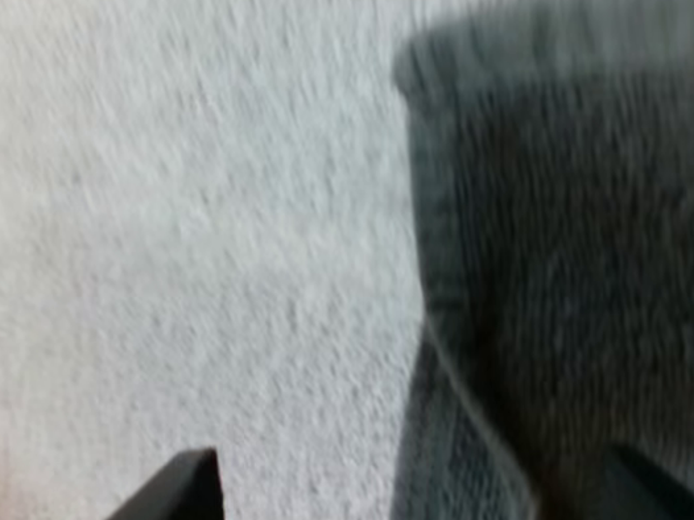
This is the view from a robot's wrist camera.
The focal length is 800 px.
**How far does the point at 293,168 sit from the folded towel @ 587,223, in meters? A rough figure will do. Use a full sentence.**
The folded towel @ 587,223 and the point at 293,168 sit about 0.08 meters from each other.

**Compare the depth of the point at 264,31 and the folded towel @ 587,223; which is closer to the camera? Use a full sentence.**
For the point at 264,31 versus the folded towel @ 587,223, closer to the camera is the folded towel @ 587,223.

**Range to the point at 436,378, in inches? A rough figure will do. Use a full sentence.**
The camera is separated from the point at 436,378 by 8 inches.

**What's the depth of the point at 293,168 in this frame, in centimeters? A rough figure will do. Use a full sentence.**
The camera sees the point at 293,168 at a depth of 21 centimeters.

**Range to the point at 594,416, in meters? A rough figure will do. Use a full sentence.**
The camera is separated from the point at 594,416 by 0.17 meters.

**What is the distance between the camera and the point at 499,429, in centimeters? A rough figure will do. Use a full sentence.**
Relative to the camera, the point at 499,429 sits at a depth of 19 centimeters.

